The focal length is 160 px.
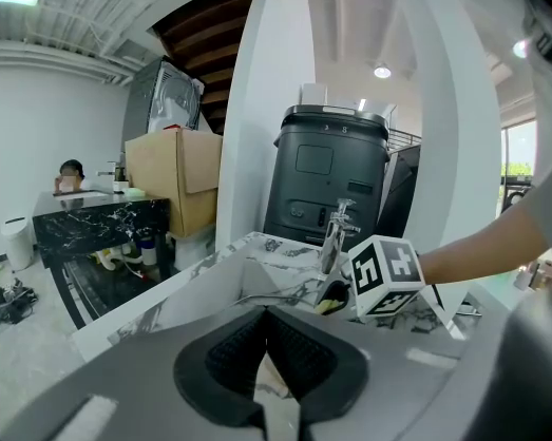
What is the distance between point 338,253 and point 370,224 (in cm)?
45.8

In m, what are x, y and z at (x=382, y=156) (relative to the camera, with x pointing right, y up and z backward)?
(0.505, 0.307, -0.662)

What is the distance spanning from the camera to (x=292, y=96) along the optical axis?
54.02 inches

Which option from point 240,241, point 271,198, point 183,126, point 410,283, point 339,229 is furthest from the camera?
point 183,126

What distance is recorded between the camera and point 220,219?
0.798 metres

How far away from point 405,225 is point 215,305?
74.9cm

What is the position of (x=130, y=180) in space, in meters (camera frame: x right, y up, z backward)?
(-0.818, 0.239, -0.695)

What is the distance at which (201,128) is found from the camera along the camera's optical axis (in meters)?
2.220

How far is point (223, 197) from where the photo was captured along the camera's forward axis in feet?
2.525

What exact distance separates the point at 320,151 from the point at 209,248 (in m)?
0.986

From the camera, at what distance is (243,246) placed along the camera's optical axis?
0.365 m

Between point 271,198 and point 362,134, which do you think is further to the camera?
point 271,198

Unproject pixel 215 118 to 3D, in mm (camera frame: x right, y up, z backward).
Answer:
(-947, 1664, -2253)

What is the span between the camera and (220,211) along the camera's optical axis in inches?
31.05

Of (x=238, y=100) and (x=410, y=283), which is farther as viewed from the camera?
(x=238, y=100)

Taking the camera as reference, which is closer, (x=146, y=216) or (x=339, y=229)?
(x=339, y=229)

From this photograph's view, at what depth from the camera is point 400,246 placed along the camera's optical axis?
0.548 feet

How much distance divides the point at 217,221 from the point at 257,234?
420 millimetres

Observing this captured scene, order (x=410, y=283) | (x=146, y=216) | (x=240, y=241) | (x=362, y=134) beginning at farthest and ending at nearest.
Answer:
(x=362, y=134) > (x=146, y=216) > (x=240, y=241) > (x=410, y=283)

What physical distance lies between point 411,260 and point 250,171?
828 millimetres

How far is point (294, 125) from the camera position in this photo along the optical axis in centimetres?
70.6

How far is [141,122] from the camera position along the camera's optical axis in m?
0.959

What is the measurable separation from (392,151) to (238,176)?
1.065 metres
